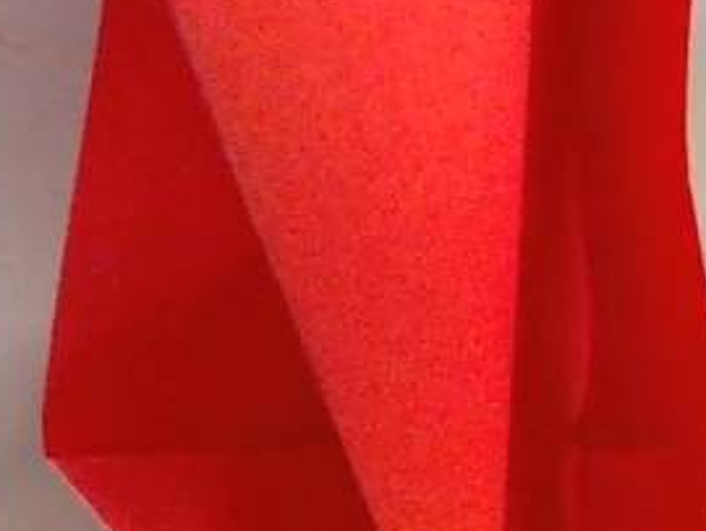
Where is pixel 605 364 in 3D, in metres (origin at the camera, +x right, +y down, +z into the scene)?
(0.028, 0.011, 0.111)

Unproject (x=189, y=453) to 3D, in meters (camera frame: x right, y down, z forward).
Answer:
(-0.015, 0.018, 0.098)

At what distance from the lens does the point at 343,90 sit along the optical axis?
7.8 cm

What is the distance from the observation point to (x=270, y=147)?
79mm

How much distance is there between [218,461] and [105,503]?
1.1 centimetres

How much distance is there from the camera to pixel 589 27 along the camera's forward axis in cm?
11.4

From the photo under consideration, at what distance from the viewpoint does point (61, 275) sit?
0.301ft

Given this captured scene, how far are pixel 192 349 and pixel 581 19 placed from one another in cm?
5.5

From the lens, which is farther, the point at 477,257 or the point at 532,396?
the point at 532,396

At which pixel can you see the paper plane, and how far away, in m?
(417,231), 0.080 m

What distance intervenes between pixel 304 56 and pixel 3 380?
0.038m

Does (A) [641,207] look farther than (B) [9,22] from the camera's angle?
Yes

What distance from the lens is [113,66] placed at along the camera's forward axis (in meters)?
0.092

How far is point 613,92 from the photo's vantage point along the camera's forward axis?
115mm

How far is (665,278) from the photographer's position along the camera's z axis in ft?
0.362

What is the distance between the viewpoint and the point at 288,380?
0.333ft

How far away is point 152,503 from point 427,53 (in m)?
0.048
